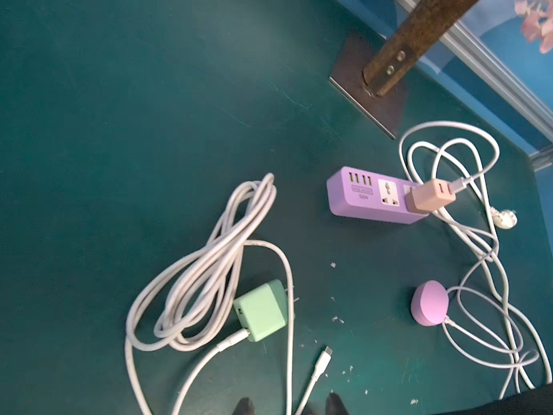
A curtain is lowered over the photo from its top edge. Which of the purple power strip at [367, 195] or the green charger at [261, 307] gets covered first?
the purple power strip
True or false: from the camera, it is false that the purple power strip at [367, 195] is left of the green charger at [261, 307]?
true
